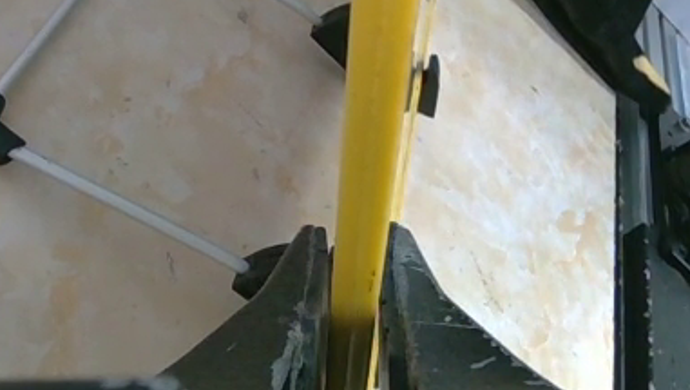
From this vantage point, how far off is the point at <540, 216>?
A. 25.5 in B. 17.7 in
B. 17.7 in
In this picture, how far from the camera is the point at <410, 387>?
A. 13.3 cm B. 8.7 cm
B. 8.7 cm
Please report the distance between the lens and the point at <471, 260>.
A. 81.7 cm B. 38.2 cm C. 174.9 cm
B. 38.2 cm
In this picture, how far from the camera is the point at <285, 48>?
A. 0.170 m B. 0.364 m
B. 0.364 m
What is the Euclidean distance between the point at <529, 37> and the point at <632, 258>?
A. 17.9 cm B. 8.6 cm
A. 17.9 cm
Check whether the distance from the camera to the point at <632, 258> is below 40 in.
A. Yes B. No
A. Yes
